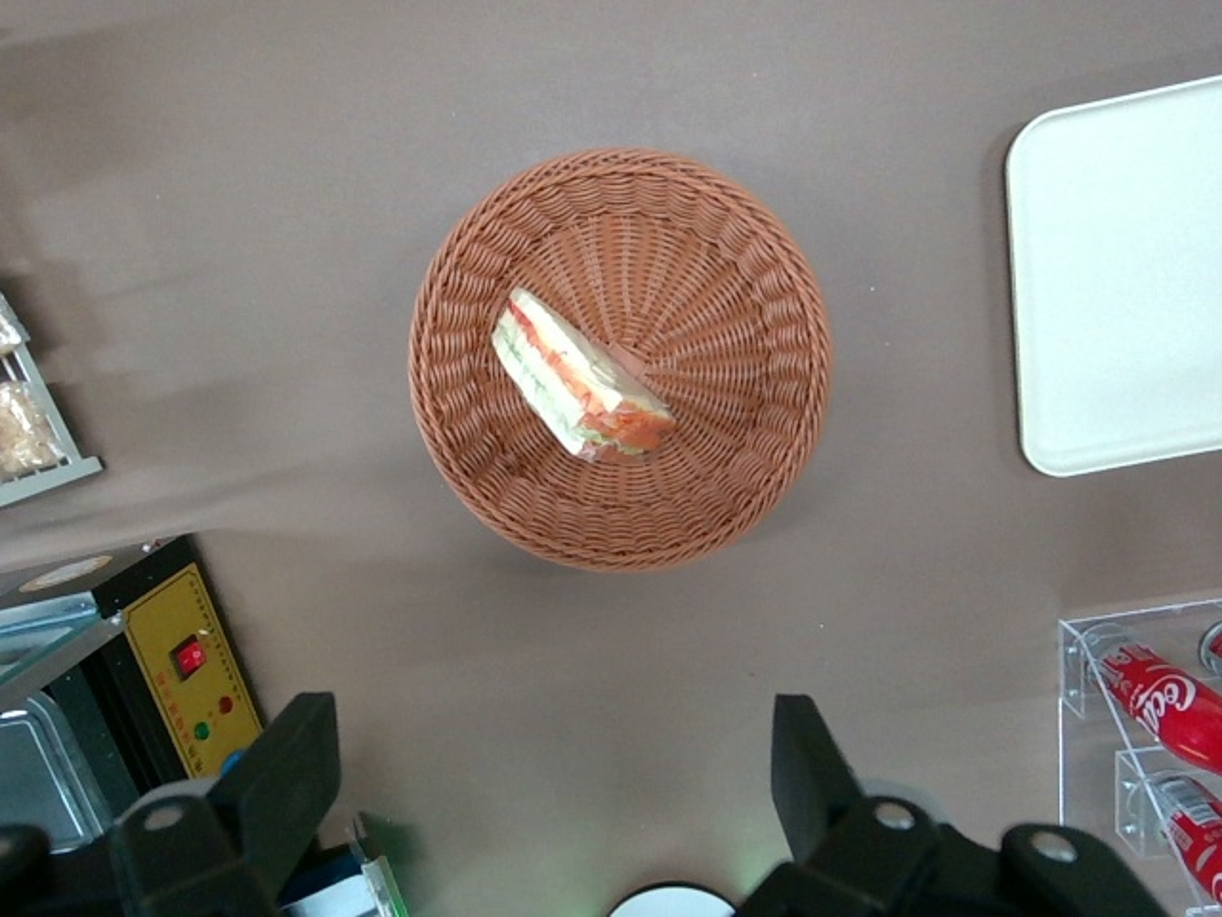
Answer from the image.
The tray near (1127, 285) is the destination. Which way should the basket near (745, 440) be pushed: left or right? Right
Does the basket near (745, 440) measure more than 40 cm in width? (Y/N) N
To place the tray near (1127, 285) at the sandwich, which direction across the image would it travel, left or right? Left
Relative to the photo, should the tray near (1127, 285) be pushed down or up so it arrives at the basket near (745, 440)? Down
